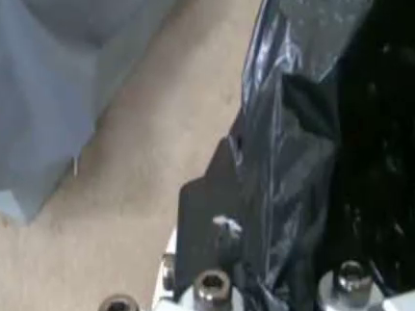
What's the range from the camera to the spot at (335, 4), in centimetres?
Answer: Roughly 12.2 centimetres.
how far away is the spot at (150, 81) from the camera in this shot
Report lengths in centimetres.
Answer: Depth: 67.3 centimetres.
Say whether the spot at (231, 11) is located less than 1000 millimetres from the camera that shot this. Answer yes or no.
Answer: yes
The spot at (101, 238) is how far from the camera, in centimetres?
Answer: 54.3 centimetres, roughly.
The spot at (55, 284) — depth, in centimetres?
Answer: I'd estimate 51.8 centimetres.
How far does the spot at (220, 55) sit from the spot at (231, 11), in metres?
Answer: Around 0.079 metres, point to point.
